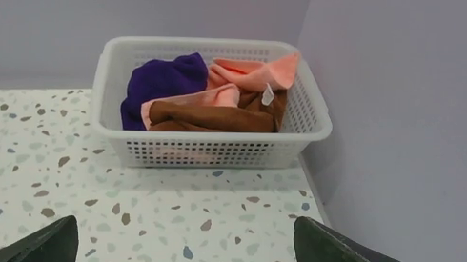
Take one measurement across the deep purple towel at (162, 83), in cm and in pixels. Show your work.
Actual size ≈ 16.5 cm
Edges: (121, 112), (201, 57)
Apparent size = √((201 - 121)² + (112 - 57)²) = 97 px
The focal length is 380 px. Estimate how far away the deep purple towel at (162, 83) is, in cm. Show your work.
Distance = focal length · actual size / apparent size = 380 · 16.5 / 97 = 64.6 cm
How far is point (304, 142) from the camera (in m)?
0.524
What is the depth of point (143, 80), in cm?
64.2
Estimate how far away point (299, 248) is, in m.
0.143
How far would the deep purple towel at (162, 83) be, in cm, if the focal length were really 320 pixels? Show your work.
Distance = focal length · actual size / apparent size = 320 · 16.5 / 97 = 54.4 cm
